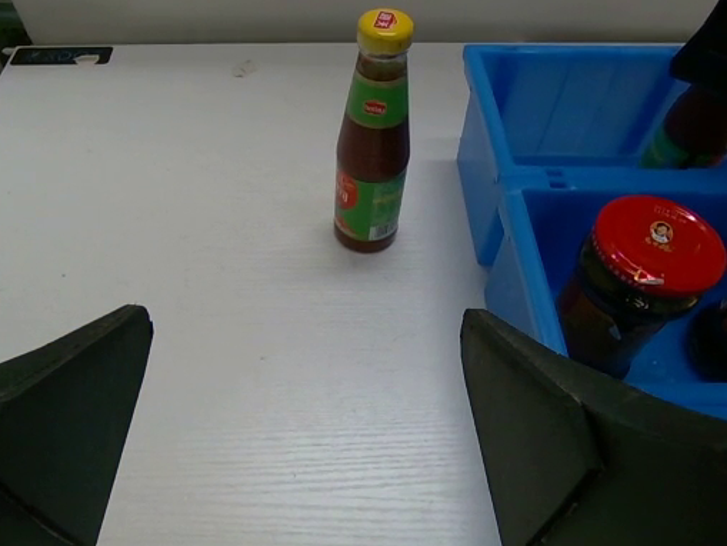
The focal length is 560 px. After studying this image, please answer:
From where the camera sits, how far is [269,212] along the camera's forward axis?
1.577 feet

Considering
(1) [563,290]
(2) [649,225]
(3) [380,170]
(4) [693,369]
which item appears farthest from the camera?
(4) [693,369]

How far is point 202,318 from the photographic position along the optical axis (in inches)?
16.34

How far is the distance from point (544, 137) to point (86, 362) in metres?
0.488

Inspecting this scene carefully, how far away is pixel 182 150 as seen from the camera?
1.701ft

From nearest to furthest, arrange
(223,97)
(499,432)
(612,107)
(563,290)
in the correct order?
(499,432) < (563,290) < (612,107) < (223,97)

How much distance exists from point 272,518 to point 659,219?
280 millimetres

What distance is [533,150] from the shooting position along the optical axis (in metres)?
0.531

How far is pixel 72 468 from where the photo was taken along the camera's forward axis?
103mm

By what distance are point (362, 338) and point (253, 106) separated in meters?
0.286

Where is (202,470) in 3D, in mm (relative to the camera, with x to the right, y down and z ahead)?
(-102, 125, 351)

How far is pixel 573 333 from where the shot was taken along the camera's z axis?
35.3cm

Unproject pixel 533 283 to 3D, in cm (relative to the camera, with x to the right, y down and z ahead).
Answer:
(9.3, 0.6, 31.7)

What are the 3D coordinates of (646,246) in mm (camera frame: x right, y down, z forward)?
(146, -14, 300)

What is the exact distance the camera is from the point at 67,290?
16.58 inches

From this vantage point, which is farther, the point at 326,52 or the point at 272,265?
the point at 326,52

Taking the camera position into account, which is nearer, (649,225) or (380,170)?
(649,225)

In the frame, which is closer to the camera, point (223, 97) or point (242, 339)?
point (242, 339)

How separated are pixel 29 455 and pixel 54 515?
0.017 meters

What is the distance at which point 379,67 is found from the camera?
33.4 cm

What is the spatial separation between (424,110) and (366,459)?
0.359m

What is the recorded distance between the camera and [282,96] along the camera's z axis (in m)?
0.575

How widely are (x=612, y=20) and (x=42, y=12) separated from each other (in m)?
0.658
